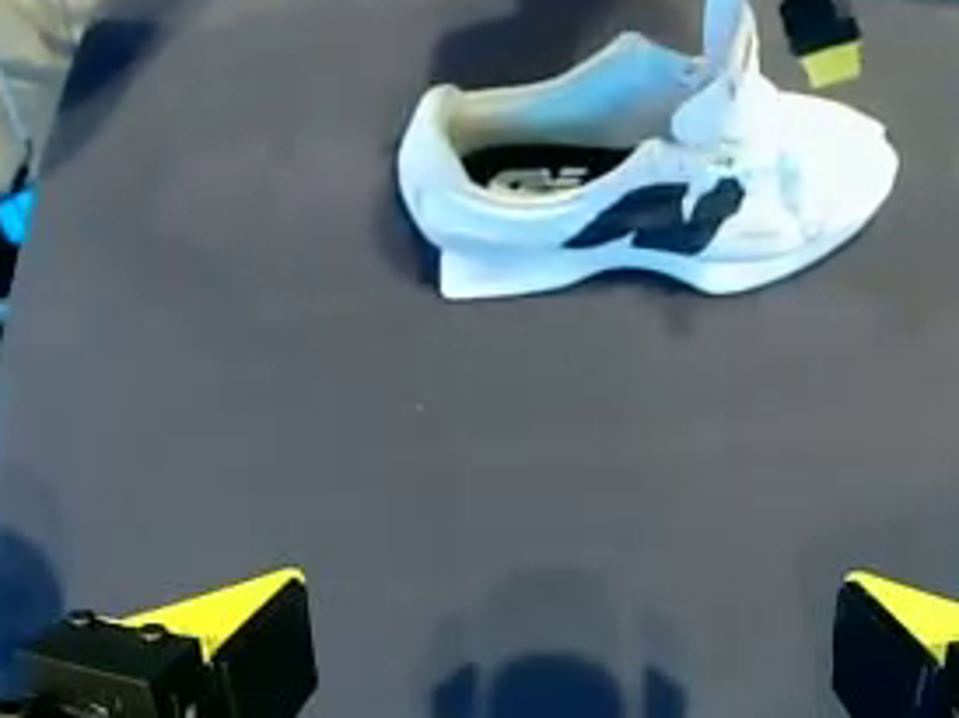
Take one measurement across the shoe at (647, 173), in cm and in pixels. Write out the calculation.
Physical size ≈ 13.7 cm
Edge pixels: (602, 52), (688, 282)
Size in pixels = sqrt((688 - 602)^2 + (282 - 52)^2) = 246 px
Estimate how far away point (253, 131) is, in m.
0.465
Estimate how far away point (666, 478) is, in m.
0.387
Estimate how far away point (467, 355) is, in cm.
41.0
